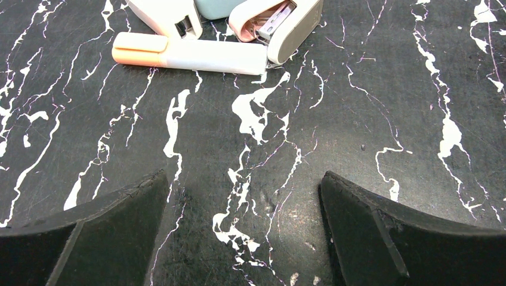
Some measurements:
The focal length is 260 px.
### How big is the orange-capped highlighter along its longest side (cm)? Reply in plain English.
The actual length of the orange-capped highlighter is close to 11.5 centimetres.

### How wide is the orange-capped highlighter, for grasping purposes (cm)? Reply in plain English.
The breadth of the orange-capped highlighter is about 2.1 centimetres.

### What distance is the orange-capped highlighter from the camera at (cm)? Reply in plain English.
Seen from the camera, the orange-capped highlighter lies at a depth of 18.6 centimetres.

